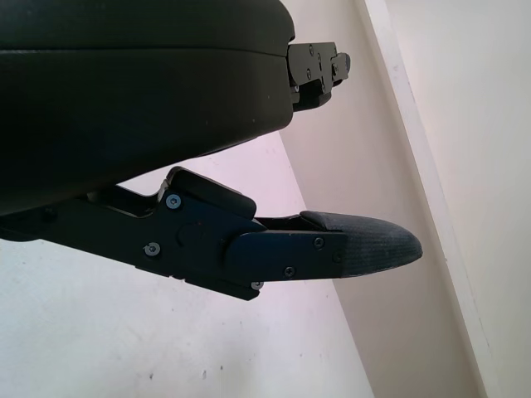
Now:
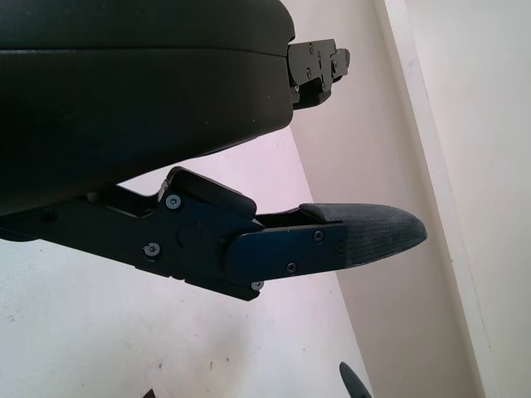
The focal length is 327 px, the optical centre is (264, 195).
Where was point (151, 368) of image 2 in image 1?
[141, 379]
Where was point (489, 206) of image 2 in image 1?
[482, 204]
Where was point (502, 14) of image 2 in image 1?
[484, 16]
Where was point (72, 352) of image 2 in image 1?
[59, 365]
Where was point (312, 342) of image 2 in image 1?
[309, 348]
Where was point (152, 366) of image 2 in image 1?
[142, 377]
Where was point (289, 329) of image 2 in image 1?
[285, 335]
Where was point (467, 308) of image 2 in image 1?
[464, 308]
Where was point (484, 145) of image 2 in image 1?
[473, 145]
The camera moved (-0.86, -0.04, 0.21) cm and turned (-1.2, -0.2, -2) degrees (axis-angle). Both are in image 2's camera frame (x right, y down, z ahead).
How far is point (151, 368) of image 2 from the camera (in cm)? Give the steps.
Match in image 1: (141, 379)
Lens distortion: small
Corrected for the turn = (141, 379) rotated by (1.2, 0.2, 2) degrees = (138, 366)
Shift in x = 138 - 151 = -13 px
Pixels from centre = 138 - 264 = -126 px
Depth = (focal length * move right - pixels from centre * move ahead) / shift = (327 * (-0.86) - (-126) * 0.21) / (-13) = (-281.22 - (-26.46)) / (-13) = -254.76 / (-13) = 19.6 cm
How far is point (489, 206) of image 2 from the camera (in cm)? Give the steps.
Match in image 1: (482, 204)
Lens distortion: small
Corrected for the turn = (482, 204) rotated by (1.2, 0.2, 2) degrees = (483, 205)
Shift in x = 483 - 489 = -6 px, too small to triangulate
Estimated depth: about 48.9 cm
